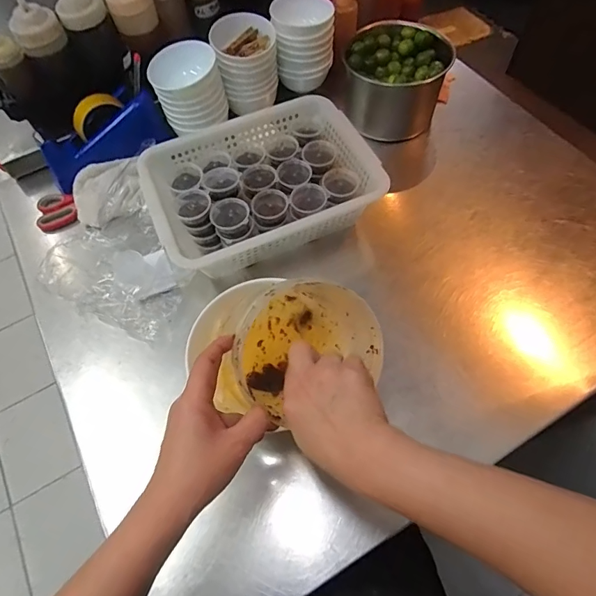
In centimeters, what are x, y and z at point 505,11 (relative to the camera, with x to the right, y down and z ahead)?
(107.8, -148.7, 224.8)

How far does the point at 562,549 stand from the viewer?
224 millimetres

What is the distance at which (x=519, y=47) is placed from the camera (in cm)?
204.1

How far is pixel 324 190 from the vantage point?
0.609 metres

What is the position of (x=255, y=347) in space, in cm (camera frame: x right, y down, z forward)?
(-5.3, 6.1, 53.6)

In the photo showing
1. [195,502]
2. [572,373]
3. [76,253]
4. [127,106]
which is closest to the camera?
[195,502]

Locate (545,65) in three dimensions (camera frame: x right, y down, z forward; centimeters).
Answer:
(110.8, -104.3, 194.0)

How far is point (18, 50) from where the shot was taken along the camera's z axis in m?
0.634

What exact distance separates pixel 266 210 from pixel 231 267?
3.81 inches

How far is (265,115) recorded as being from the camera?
2.229 ft

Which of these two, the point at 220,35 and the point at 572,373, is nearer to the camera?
the point at 572,373

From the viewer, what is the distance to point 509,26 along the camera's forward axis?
88.90 inches

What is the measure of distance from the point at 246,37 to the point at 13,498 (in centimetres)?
136.0

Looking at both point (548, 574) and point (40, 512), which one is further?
point (40, 512)

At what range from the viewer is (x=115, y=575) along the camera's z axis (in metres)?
0.289

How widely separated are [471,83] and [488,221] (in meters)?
0.338

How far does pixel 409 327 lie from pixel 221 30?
0.566 metres

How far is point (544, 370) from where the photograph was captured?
21.27 inches

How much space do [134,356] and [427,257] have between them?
17.36 inches

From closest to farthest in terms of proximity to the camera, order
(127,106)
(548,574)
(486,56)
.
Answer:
(548,574), (127,106), (486,56)

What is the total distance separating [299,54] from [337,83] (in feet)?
0.326

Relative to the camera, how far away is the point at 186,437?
0.325 metres

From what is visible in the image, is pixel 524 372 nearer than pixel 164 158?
Yes
